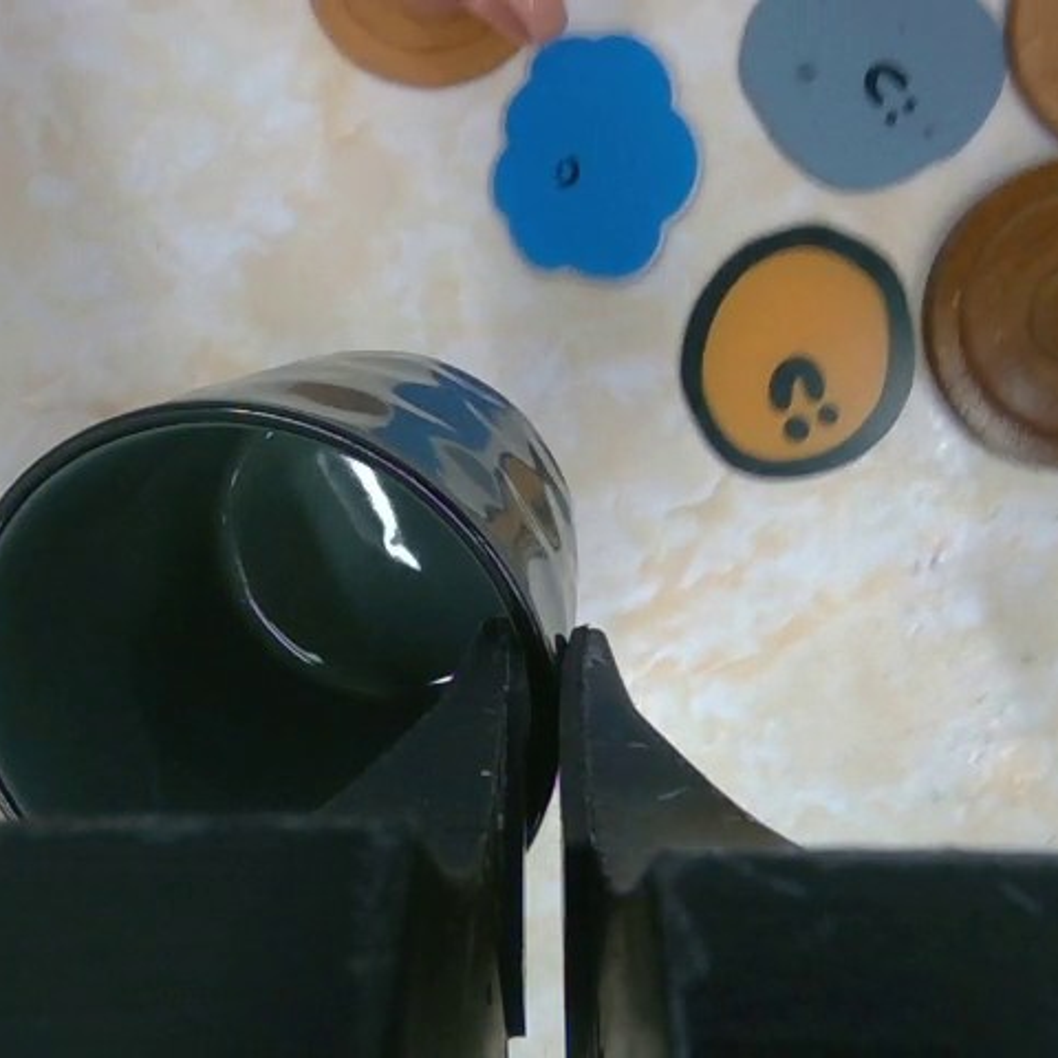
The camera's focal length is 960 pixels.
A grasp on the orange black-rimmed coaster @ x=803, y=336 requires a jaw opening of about 8.2 cm.
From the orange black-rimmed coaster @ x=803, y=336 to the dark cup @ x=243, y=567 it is 22.8 cm.
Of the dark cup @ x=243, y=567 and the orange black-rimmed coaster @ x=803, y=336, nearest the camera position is the dark cup.
